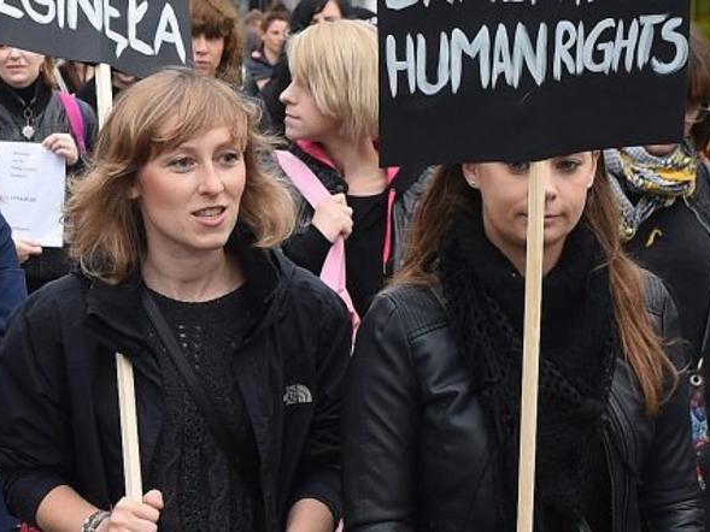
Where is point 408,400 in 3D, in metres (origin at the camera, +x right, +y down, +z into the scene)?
(0.10, 0.24, 3.50)

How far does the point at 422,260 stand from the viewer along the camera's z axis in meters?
3.69

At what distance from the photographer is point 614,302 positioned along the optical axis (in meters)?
3.61

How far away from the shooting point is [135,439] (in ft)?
11.9

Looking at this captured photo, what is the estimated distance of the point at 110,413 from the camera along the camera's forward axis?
3751mm

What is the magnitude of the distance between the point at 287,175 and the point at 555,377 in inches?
79.8

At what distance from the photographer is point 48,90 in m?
7.00

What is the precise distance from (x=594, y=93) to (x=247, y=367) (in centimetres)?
87

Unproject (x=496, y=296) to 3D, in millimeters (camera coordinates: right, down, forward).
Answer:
(258, 56, 3549)

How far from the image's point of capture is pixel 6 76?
273 inches

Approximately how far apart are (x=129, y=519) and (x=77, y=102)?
12.1 feet

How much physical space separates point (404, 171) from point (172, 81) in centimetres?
166

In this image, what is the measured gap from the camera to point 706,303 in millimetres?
5089

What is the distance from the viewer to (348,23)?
5500 millimetres

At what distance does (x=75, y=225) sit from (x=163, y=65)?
25.5 inches

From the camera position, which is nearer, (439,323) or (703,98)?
(439,323)

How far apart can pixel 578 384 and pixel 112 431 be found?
2.98 feet

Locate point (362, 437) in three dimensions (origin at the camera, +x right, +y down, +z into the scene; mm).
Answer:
(13, 309, 3494)

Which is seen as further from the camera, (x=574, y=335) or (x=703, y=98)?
(x=703, y=98)

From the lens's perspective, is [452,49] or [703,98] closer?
[452,49]

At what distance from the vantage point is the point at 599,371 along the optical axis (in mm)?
3533
